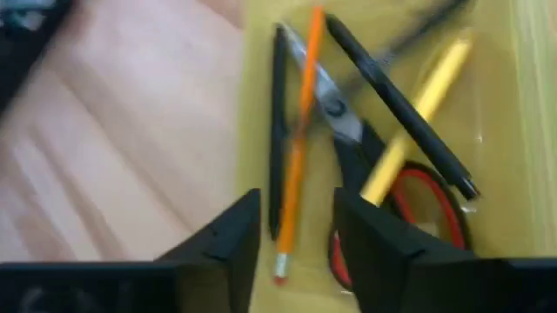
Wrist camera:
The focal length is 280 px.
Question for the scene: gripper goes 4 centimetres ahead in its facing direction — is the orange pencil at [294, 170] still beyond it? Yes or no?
Yes.

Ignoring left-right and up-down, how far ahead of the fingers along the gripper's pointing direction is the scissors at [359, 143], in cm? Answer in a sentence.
Looking down the gripper's axis, the fingertips are behind the scissors at [359, 143] by 6.7 centimetres.

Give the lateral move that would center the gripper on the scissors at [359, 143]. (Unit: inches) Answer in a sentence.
To line the gripper up with the scissors at [359, 143], it needs to move 1.5 inches to the right.

